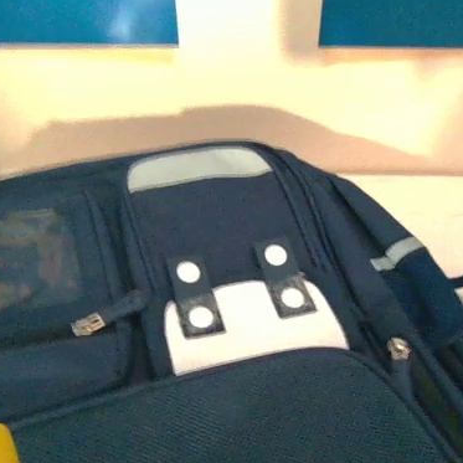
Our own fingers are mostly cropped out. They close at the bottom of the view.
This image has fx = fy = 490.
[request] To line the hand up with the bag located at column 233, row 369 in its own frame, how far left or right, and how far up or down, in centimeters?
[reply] left by 1, then down by 9
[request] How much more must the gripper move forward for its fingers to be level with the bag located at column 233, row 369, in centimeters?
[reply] 14
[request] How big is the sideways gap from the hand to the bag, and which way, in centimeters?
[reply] left by 1
